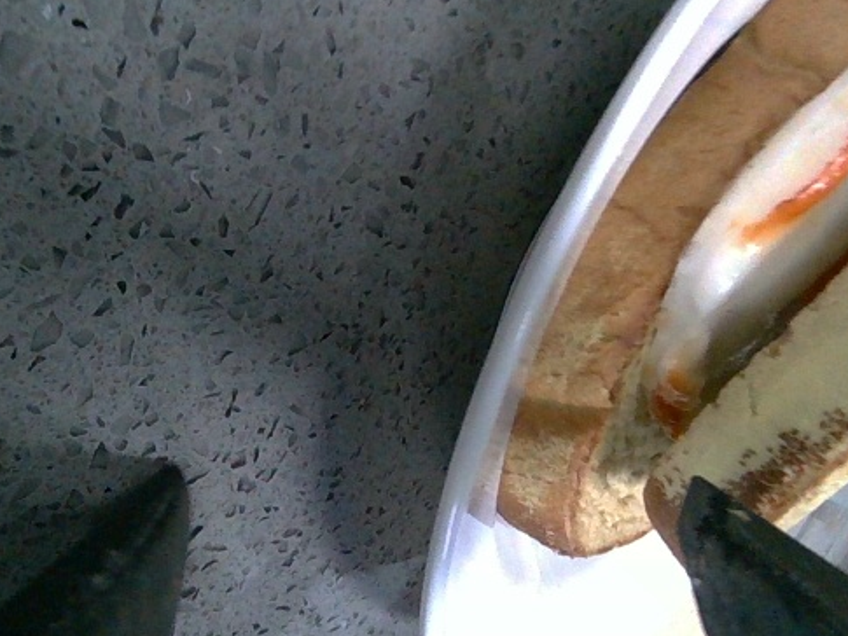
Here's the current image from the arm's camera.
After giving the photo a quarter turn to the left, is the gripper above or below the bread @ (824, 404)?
below

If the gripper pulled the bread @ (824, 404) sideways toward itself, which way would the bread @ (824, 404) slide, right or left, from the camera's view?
left

